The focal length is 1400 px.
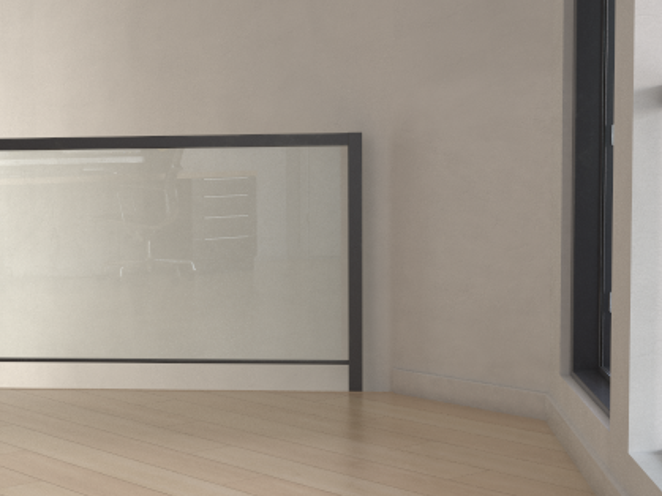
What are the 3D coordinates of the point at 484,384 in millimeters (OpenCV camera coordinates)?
(543, 491, 5147)

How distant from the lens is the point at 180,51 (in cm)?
631

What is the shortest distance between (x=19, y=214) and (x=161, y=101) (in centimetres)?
119

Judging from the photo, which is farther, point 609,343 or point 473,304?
point 473,304

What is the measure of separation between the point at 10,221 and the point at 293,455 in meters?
1.77

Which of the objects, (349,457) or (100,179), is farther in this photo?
(100,179)

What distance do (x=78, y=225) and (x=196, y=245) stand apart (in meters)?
0.48

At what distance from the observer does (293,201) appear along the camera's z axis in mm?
5464

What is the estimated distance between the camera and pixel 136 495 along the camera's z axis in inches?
152

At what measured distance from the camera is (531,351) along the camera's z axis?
16.4 ft

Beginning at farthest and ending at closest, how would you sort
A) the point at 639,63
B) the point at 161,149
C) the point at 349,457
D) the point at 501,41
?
the point at 161,149 → the point at 501,41 → the point at 349,457 → the point at 639,63

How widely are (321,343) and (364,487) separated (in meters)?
1.55

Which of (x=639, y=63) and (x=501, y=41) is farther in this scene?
(x=501, y=41)

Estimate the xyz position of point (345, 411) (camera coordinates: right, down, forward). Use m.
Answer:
(0.05, 0.59, 5.09)

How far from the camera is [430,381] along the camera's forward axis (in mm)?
5331

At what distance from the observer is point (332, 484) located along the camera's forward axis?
4.02 m

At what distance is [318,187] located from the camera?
5.46 metres

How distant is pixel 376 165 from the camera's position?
5.48m

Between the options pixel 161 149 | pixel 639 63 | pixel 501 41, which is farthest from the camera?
pixel 161 149

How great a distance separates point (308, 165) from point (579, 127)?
4.00 ft

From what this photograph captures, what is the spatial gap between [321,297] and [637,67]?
222 centimetres

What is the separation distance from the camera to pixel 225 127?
241 inches

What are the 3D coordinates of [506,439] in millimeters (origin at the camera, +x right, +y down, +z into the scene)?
(560, 622, 4644)
